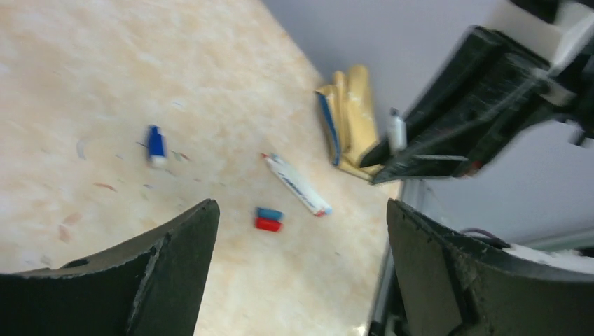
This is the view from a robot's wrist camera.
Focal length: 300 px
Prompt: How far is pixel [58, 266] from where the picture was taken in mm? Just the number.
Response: 205

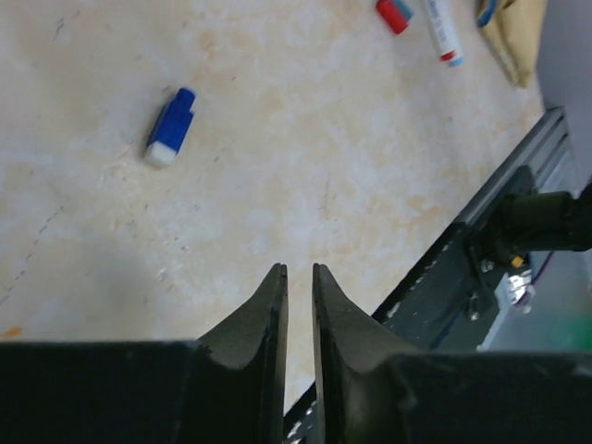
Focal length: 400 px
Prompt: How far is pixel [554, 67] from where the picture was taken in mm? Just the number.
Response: 611

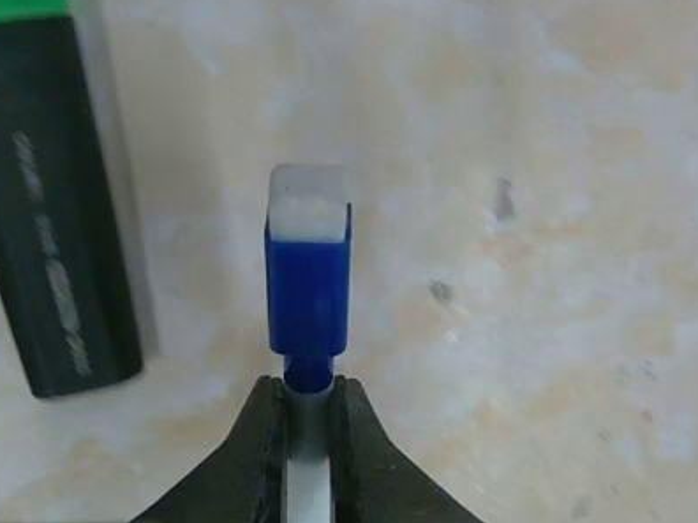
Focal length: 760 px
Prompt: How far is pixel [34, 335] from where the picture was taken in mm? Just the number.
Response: 148

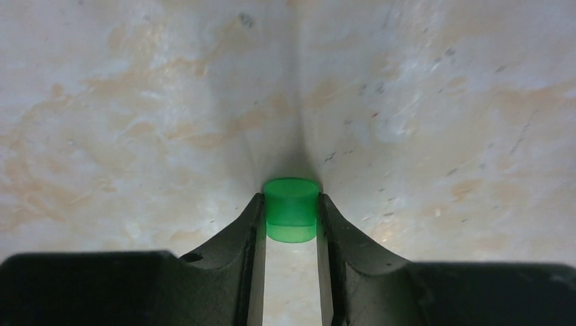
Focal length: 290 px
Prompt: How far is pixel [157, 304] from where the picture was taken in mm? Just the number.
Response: 37

